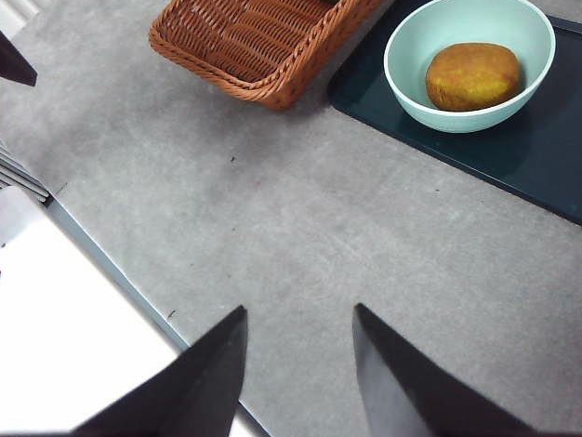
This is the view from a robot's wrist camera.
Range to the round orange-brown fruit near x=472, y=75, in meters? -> Roughly 0.319 m
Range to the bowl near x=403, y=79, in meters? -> Roughly 0.350 m
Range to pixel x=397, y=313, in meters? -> Roughly 0.308 m
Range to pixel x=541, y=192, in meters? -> Roughly 0.306 m
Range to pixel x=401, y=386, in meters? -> Roughly 0.079 m
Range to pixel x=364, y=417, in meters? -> Roughly 0.287 m
